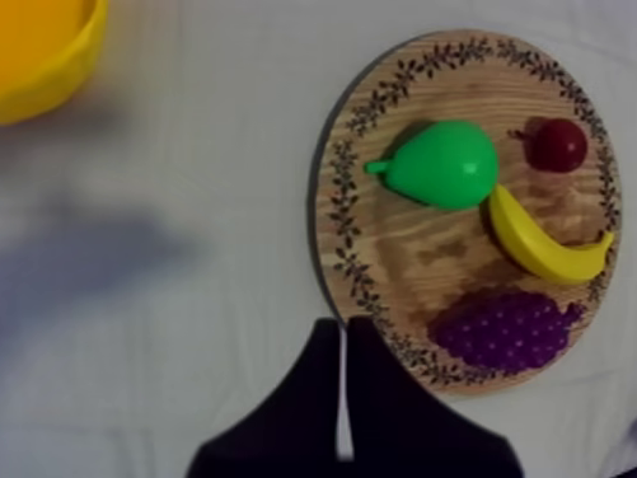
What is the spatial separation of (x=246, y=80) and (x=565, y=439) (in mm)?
480

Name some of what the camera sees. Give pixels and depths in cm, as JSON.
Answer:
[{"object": "pear", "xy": [444, 164], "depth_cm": 34.9}]

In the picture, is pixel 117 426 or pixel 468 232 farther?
pixel 468 232

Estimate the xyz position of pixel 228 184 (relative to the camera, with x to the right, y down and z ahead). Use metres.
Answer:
(-0.068, -0.041, 0.367)

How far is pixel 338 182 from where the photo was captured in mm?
377

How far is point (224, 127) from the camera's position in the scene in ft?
1.20

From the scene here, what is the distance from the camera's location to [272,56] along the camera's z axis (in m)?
0.37

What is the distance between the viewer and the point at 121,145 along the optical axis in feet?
1.14

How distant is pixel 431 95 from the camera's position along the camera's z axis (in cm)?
39.6

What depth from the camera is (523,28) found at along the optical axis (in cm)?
42.7

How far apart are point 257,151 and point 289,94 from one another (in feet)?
0.17

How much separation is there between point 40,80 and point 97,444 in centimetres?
28.1

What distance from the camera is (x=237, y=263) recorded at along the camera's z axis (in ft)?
1.22

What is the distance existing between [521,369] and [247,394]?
0.23m

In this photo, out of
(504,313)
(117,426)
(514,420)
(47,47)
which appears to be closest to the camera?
(47,47)

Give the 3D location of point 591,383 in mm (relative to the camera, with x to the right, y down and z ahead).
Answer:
(298, 159, 462)

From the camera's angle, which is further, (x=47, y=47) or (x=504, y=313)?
(x=504, y=313)

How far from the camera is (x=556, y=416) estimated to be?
0.45 m
